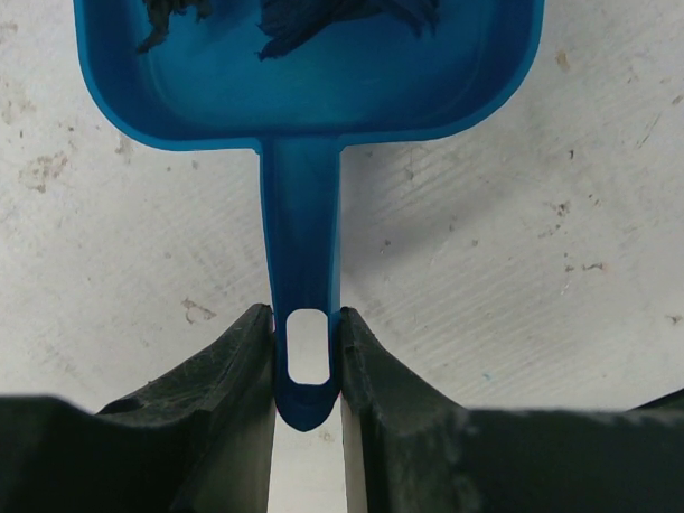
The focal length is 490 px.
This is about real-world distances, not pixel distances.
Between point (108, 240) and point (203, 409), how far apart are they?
0.470ft

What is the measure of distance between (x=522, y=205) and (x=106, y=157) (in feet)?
0.504

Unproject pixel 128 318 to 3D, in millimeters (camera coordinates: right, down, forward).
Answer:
(-92, 27, 205)

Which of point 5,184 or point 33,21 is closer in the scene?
point 33,21

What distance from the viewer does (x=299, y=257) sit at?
124 millimetres

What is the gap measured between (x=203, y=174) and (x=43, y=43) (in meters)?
0.067

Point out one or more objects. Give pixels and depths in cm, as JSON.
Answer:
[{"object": "large white scuffed table", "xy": [19, 210], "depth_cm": 18.4}, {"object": "blue plastic dustpan", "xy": [299, 86], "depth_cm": 13.0}]

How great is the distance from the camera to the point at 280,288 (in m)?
0.126

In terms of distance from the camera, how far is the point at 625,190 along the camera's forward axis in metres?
0.177

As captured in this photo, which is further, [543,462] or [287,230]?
[287,230]

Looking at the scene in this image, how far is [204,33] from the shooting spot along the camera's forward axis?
5.05 inches

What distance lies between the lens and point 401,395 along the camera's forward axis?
0.077m

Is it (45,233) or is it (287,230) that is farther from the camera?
(45,233)

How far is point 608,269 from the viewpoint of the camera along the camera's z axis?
0.191 m

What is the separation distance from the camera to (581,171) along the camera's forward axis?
174 mm

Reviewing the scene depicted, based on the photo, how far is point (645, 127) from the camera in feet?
0.549

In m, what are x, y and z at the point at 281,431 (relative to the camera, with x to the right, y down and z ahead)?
(-0.029, 0.084, 0.231)

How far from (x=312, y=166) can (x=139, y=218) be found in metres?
0.098
